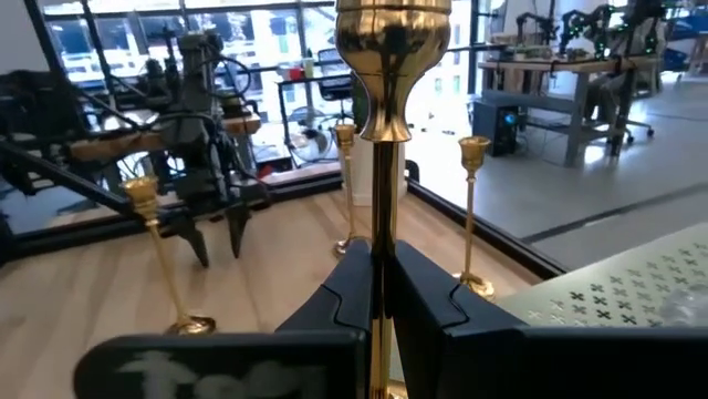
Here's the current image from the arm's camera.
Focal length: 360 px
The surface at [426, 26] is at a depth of 8.1 centimetres.
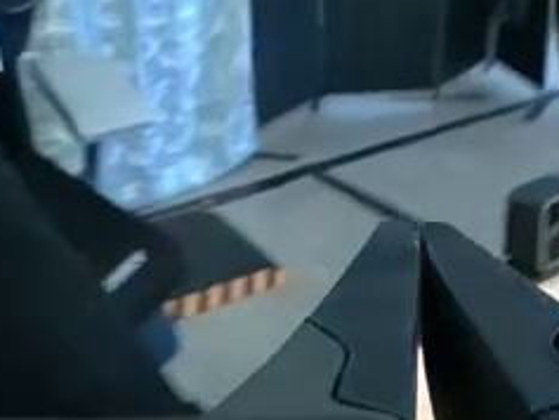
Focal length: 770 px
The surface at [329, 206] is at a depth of 251.2 centimetres.
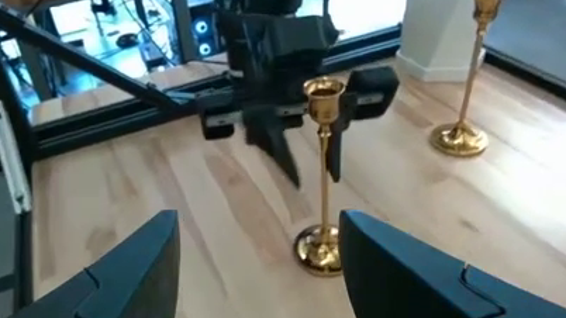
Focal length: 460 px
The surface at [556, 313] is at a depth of 6.8 centimetres.
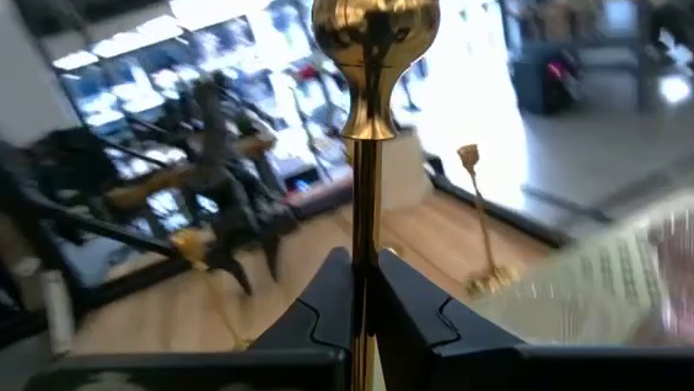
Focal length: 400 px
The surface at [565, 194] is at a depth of 232.3 centimetres.
